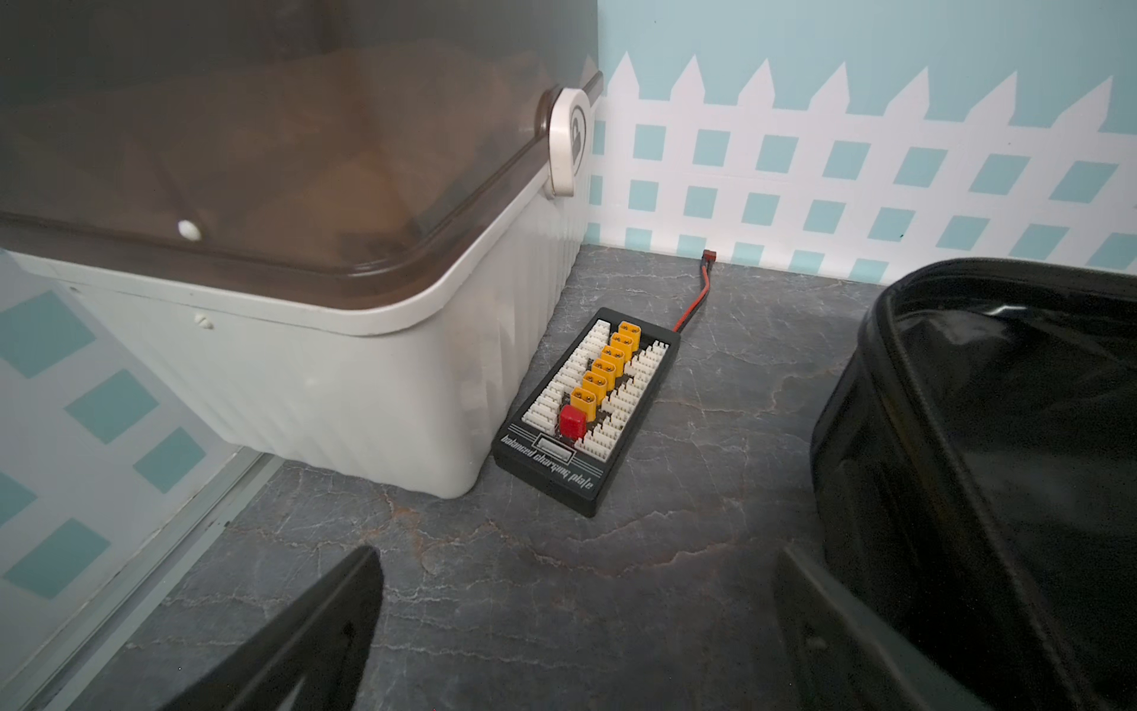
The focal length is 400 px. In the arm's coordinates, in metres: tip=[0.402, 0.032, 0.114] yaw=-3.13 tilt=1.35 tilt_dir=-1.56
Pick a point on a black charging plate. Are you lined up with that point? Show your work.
Black charging plate: pixel (585, 411)
Going straight down, the gripper lands at: (565, 689)
Error right in the image ≈ 0.010 m
Error up in the image ≈ 0.116 m
Image right, in the arm's axes = (cos(yaw), sin(yaw)) = (cos(-3.13), sin(-3.13)) = (-1.000, -0.012)
Image up, in the arm's axes = (-sin(yaw), cos(yaw)) = (0.012, -1.000)
Move = error right · image right + error up · image up = 0.010 · (-1.000, -0.012) + 0.116 · (0.012, -1.000) = (-0.009, -0.116) m
Goal = tip + move = (0.402, 0.032) + (-0.009, -0.116) = (0.393, -0.084) m
Distance to move = √((-0.009)² + (-0.116)²) = 0.116 m
Lined up (within 0.02 m)? 0.116 ≥ 0.02, so no
